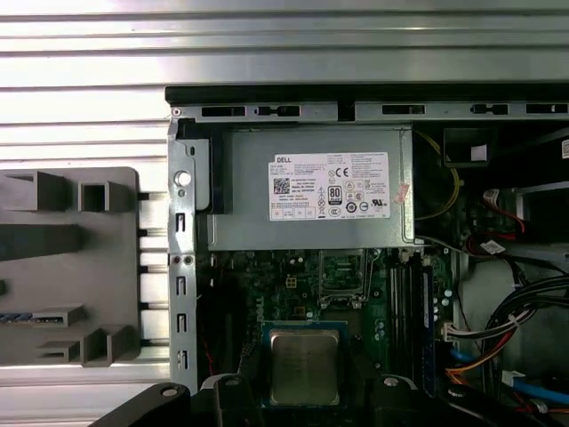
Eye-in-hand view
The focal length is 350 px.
Input: What's nearer the camera in this picture, the cpu at [304, 365] or pixel [75, 322]? Answer in a sentence.
Output: Of the cpu at [304, 365] and pixel [75, 322], the shallower in depth is the cpu at [304, 365].
Input: Estimate how far from the lens the socket at [342, 271] is. Answer in a sentence.
Output: As far as I can tell, the socket at [342, 271] is 36.7 cm from the camera.
Input: What's the extra depth of pixel [384, 306] beyond pixel [397, 223]? Answer in a sentence.
Output: Depth-wise, pixel [384, 306] exceeds pixel [397, 223] by 14.0 cm.
